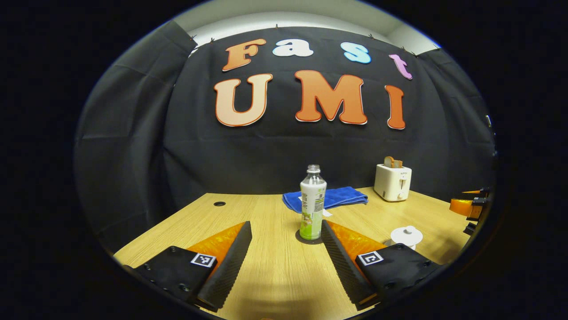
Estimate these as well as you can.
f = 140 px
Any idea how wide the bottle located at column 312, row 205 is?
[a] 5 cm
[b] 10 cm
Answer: a
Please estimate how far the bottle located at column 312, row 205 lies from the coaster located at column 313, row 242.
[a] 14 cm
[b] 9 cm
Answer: a
